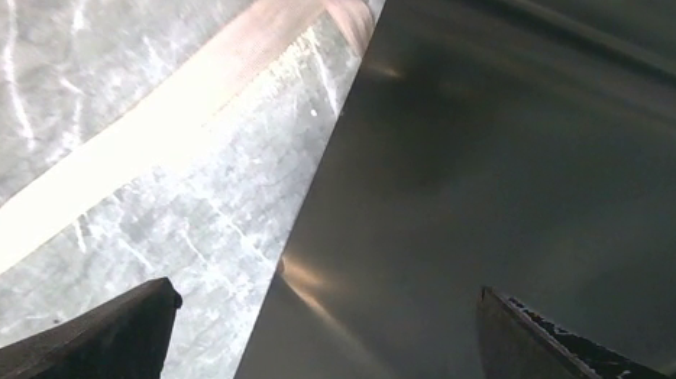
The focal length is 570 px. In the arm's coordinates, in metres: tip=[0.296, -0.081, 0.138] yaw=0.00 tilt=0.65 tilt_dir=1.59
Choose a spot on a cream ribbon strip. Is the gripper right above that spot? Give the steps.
Cream ribbon strip: at (183, 106)
Going straight down, the gripper lands at: (337, 205)
Error right in the picture: about -0.073 m
Error up in the picture: about 0.047 m
Picture right, in the arm's axes = (cos(yaw), sin(yaw)) = (cos(0.00), sin(0.00)) = (1.000, 0.000)
Picture up, in the arm's axes = (-sin(yaw), cos(yaw)) = (0.000, 1.000)
Move = error right * picture right + error up * picture up = -0.073 * (1.000, 0.000) + 0.047 * (0.000, 1.000) = (-0.073, 0.047) m
Goal = tip + move = (0.296, -0.081) + (-0.073, 0.047) = (0.223, -0.034) m
Length of the move = sqrt((-0.073)^2 + 0.047^2) = 0.087 m
Lined up (within 0.02 m)? 0.087 >= 0.02, so no
